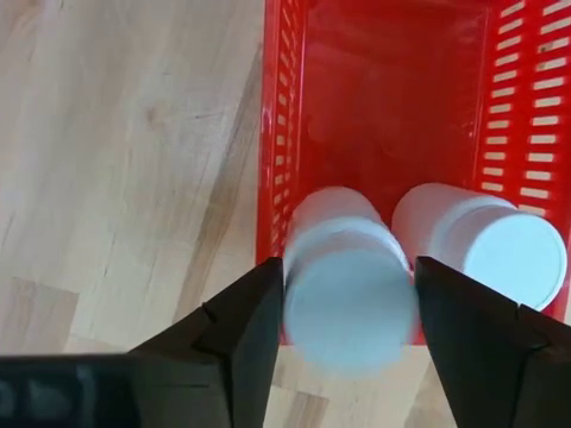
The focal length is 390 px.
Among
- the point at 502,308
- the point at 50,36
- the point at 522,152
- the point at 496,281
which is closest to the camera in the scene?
the point at 502,308

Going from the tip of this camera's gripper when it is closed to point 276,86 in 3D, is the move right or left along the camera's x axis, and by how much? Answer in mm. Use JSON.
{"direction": "left", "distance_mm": 23}

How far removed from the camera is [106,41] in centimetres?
17.2

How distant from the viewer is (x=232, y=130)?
0.178 m

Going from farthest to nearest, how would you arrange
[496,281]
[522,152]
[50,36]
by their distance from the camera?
[50,36]
[522,152]
[496,281]

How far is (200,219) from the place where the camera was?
18.4cm

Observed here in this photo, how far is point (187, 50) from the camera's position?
17.3 cm

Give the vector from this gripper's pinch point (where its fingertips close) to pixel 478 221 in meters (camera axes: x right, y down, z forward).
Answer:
(0.040, -0.015, 0.009)

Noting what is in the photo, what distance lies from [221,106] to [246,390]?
5.24 inches

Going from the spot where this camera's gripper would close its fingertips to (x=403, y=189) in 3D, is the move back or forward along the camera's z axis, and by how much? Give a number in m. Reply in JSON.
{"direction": "forward", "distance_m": 0.073}

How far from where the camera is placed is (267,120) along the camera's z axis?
11.8cm

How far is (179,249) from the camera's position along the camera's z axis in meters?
0.186

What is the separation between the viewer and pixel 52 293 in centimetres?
18.9

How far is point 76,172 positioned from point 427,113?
161 mm

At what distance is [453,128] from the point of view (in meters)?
0.176

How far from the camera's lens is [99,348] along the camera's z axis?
0.194 meters

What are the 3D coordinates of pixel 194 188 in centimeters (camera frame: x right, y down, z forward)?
(-4.1, -1.2, 18.2)

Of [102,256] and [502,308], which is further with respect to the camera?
[102,256]

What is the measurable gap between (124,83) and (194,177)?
5.0 cm

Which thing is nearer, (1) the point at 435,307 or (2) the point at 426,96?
(1) the point at 435,307

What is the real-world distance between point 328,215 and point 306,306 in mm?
34

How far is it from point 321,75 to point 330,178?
4.6cm

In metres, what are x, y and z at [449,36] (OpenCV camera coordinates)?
(0.074, -0.081, 0.168)

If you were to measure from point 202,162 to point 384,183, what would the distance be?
0.278 ft

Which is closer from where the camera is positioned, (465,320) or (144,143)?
(465,320)

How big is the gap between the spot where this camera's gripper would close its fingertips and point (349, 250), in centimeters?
1.7

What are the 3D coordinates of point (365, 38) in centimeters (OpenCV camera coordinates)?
(3.6, -7.8, 16.9)
